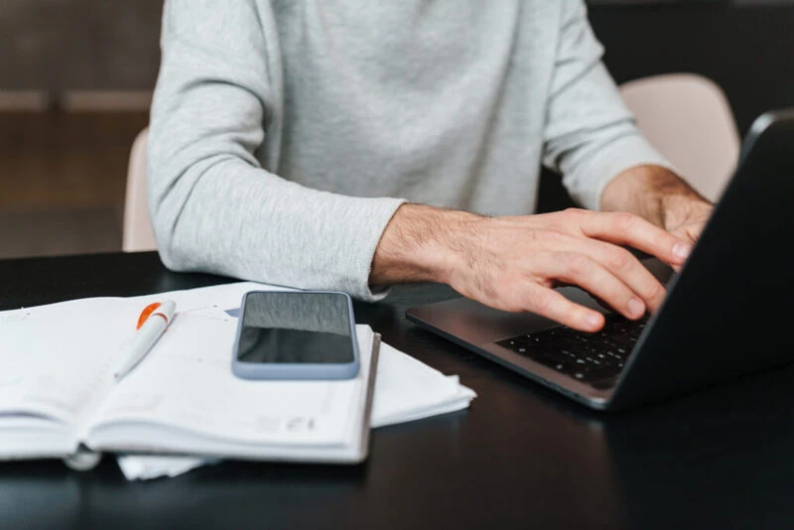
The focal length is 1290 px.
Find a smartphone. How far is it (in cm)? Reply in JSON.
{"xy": [296, 336], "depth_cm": 78.6}
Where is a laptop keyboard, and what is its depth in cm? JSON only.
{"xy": [582, 348], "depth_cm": 83.6}
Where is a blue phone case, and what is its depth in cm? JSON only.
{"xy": [296, 367], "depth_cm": 73.8}
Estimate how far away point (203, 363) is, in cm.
76.0
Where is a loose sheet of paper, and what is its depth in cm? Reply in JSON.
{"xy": [389, 406], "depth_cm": 74.9}
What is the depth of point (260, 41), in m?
1.222
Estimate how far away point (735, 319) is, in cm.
75.1
